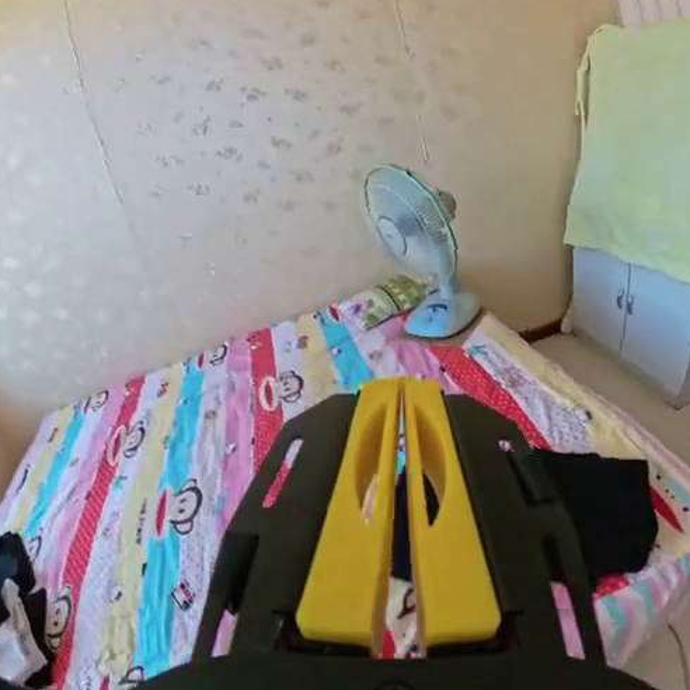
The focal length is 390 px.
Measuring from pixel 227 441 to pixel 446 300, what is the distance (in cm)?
83.4

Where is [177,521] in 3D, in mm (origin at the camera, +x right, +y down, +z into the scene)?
(-416, 406, 842)

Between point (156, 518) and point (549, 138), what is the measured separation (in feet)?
6.643

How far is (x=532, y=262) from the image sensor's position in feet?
5.618

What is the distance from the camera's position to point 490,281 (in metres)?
1.716

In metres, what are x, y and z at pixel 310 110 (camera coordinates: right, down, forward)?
(-0.145, -0.867, 1.333)

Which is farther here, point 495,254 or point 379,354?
point 495,254

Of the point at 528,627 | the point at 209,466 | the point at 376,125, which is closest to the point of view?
the point at 528,627

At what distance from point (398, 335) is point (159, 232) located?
97.6 cm

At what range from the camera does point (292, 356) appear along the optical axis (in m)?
1.346

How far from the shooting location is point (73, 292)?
4.602ft

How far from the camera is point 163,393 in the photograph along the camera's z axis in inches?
55.10

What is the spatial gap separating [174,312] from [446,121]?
1309 millimetres

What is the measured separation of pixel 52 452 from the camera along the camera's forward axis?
1.281m

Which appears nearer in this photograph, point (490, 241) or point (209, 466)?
point (209, 466)

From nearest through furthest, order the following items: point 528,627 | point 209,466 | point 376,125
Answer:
point 528,627
point 209,466
point 376,125

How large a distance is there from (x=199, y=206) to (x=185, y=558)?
1.182 m

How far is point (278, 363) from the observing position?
1335mm

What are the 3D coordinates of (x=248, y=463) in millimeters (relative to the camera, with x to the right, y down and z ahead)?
(-250, 293, 953)

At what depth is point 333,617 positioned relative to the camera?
0.183 feet

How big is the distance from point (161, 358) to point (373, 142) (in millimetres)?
1201

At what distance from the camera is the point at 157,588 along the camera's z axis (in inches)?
26.93

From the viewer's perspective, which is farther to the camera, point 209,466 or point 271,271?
point 271,271
